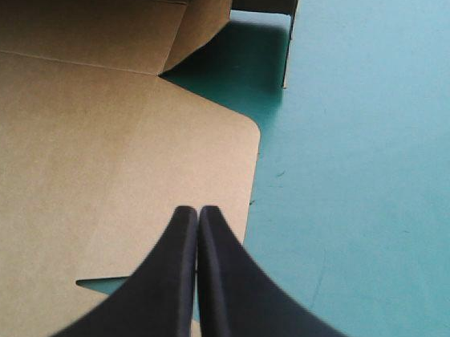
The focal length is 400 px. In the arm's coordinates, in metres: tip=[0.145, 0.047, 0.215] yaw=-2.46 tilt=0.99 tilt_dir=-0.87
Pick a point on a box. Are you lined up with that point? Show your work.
Box: pixel (58, 157)
Spot straight below the gripper: (197, 321)
Offset right in the picture ≈ -0.104 m
Offset up in the picture ≈ 0.110 m
Picture right, in the arm's axes = (cos(yaw), sin(yaw)) = (cos(-2.46), sin(-2.46)) = (-0.777, -0.630)
Picture up, in the arm's axes = (-sin(yaw), cos(yaw)) = (0.630, -0.777)
Move = offset right × picture right + offset up × picture up = -0.104 × (-0.777, -0.630) + 0.110 × (0.630, -0.777) = (0.150, -0.020) m
Target = tip + move = (0.145, 0.047) + (0.150, -0.020) = (0.295, 0.027) m
Length of the move = √(0.150² + (-0.020)²) = 0.151 m
Lined up (within 0.02 m)? 0.151 ≥ 0.02, so no
